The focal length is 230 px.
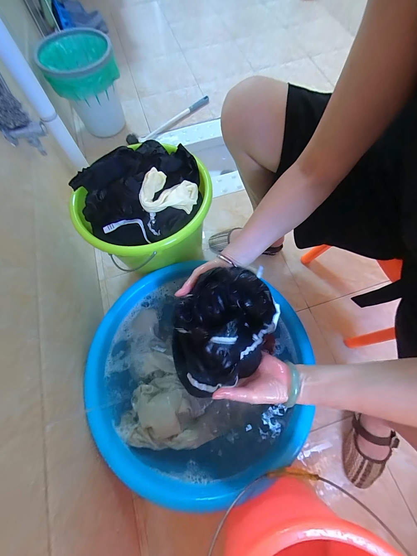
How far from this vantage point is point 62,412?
0.424 metres

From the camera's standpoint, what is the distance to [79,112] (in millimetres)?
947

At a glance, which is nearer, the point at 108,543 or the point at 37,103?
the point at 108,543

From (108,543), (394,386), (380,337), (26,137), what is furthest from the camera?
(380,337)

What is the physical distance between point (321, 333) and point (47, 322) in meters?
0.698

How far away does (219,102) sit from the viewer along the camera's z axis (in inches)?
45.57

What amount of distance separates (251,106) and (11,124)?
0.511 meters

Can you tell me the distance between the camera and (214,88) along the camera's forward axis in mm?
1142

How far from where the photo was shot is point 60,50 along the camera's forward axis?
0.831 meters

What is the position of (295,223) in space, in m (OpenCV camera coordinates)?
(0.153, -0.097, 0.406)

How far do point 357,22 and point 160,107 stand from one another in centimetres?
117.6

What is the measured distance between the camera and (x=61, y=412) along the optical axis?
1.376 feet

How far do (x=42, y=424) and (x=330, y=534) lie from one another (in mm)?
445

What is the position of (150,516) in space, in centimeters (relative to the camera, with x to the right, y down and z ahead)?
(-13.8, 57.0, 55.1)

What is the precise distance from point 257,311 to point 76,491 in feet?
1.442

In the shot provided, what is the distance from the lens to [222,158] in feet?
3.632

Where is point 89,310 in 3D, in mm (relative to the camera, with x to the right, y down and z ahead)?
(-338, 91, 654)

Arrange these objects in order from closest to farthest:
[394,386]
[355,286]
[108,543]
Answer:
[394,386]
[108,543]
[355,286]

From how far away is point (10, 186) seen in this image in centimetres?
47.7

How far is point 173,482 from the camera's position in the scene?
45.1 centimetres

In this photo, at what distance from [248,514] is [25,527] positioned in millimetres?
345

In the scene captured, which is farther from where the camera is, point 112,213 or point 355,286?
point 355,286

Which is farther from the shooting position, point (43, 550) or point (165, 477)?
point (165, 477)
